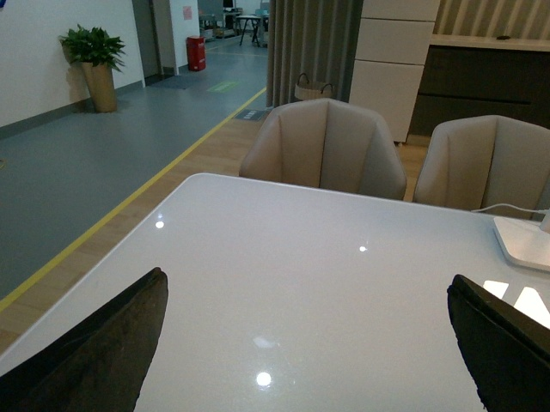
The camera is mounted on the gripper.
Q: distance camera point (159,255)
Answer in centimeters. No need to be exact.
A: Roughly 63 cm from the viewpoint.
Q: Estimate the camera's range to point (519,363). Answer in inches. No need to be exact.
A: The camera is 3 in from point (519,363).
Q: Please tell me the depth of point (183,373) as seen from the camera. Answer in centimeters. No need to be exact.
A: The camera is 43 cm from point (183,373).
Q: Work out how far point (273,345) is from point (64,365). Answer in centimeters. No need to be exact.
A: Around 43 cm, point to point.
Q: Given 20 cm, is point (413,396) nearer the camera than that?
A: No
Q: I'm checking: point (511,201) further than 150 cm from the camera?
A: No
